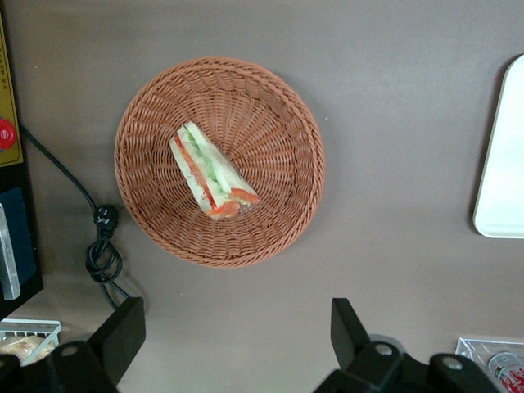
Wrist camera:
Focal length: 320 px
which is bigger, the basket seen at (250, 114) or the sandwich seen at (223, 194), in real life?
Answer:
basket
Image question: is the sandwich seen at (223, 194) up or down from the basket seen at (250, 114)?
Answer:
down
